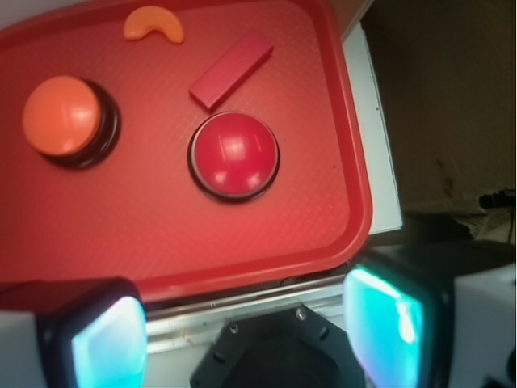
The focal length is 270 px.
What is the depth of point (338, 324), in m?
0.24
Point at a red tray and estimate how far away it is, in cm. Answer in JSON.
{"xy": [132, 217], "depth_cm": 25.5}
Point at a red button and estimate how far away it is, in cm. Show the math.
Position in the image: (234, 149)
Edges: (189, 156), (279, 156)
Apparent size = 279 - 189 = 90 px
True size ≈ 8.0 cm
Depth = focal length × true size / apparent size = 270 × 8.0 / 90 = 24.0 cm
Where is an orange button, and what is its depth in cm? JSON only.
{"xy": [61, 112], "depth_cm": 22.1}
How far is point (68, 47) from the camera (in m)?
0.26
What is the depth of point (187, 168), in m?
0.26
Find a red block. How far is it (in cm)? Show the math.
Position in the image: (224, 76)
Edges: (198, 101), (265, 38)
Apparent size = √((265 - 198)² + (101 - 38)²) = 92 px
True size ≈ 9.2 cm
Depth = focal length × true size / apparent size = 270 × 9.2 / 92 = 27.0 cm
